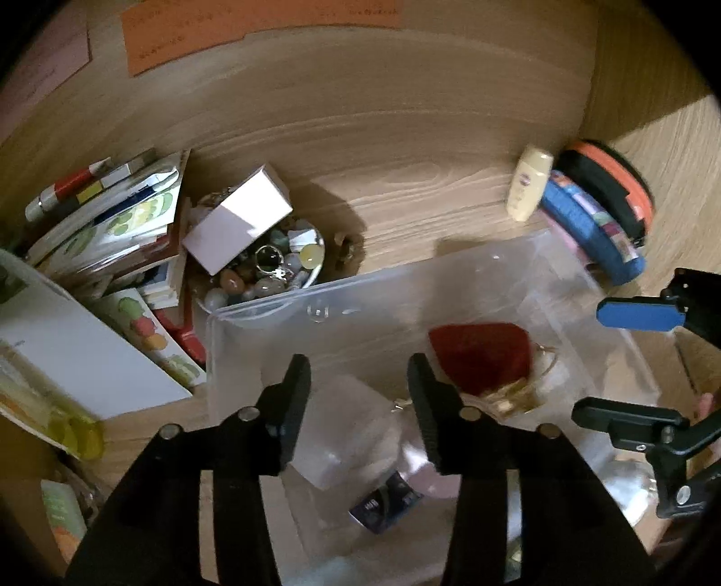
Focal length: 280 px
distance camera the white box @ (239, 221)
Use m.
approx. 0.156 meters
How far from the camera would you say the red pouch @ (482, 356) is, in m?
approx. 0.187 meters
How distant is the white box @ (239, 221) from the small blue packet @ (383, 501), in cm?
approx. 19.4 centimeters
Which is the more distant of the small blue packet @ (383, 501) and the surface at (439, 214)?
the surface at (439, 214)
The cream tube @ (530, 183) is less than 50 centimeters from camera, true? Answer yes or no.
yes
